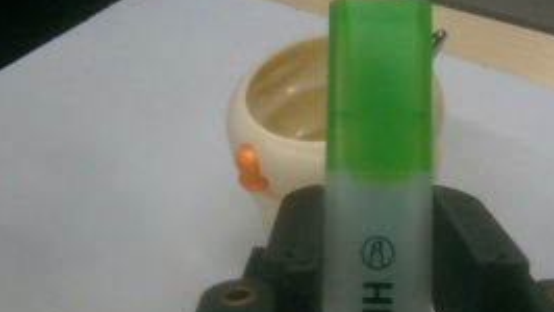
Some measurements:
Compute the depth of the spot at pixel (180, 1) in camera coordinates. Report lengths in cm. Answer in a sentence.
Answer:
In this image, the depth of the spot at pixel (180, 1) is roughly 51.8cm.
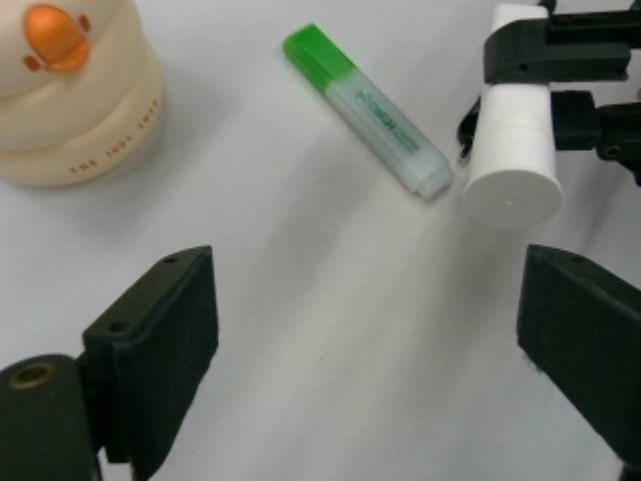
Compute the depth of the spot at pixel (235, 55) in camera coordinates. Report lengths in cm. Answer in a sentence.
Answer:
In this image, the depth of the spot at pixel (235, 55) is roughly 25.7cm.
